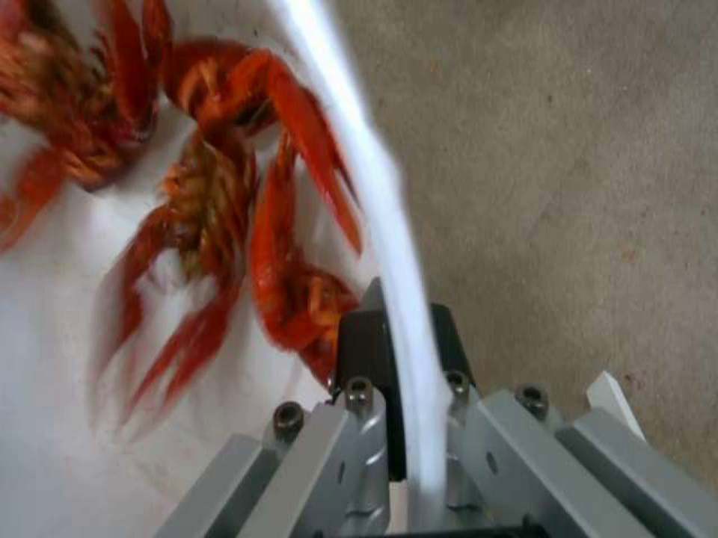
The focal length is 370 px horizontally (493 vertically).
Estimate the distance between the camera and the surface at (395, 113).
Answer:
About 64.2 cm from the camera.
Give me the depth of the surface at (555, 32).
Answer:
Close to 58.2 cm.
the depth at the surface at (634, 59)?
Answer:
56.8 cm from the camera.
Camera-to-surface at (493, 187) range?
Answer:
The surface at (493, 187) sits about 63.4 cm away.
